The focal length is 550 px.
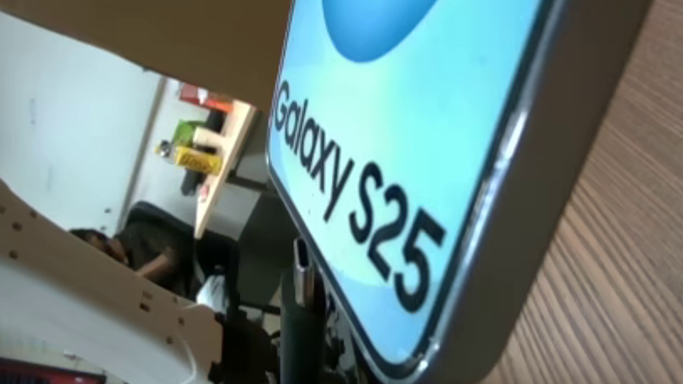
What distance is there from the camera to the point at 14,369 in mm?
1352

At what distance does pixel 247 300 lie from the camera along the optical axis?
9.983ft

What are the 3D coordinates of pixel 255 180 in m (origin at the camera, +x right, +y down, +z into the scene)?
(-0.431, -0.056, 2.701)

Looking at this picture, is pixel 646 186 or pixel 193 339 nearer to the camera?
pixel 646 186

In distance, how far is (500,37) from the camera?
4.1 cm

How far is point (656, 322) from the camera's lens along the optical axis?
0.856 feet

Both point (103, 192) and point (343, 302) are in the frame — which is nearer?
point (343, 302)

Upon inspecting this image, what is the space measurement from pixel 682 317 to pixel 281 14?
675 millimetres

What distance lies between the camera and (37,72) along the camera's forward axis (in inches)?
103.50

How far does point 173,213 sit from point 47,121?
803 millimetres

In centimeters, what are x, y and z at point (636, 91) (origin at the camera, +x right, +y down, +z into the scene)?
(16.0, -5.5, 31.1)

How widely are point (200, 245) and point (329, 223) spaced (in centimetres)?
265.8

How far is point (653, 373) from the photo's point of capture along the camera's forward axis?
25.4 centimetres

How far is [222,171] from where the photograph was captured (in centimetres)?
228.8

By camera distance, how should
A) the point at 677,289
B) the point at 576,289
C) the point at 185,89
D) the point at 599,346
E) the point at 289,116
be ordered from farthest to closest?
the point at 185,89 > the point at 576,289 > the point at 599,346 > the point at 677,289 > the point at 289,116

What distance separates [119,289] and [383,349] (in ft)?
1.051

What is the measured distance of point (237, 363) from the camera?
0.385m

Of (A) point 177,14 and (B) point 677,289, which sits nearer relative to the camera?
(B) point 677,289

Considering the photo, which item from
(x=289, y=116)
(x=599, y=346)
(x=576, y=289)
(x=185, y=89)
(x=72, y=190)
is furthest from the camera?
(x=72, y=190)

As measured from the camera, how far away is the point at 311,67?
82 millimetres

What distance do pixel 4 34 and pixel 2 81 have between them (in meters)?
0.233

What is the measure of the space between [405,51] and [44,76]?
9.993 feet

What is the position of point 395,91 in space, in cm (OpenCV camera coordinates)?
(0.5, -1.0, 5.5)
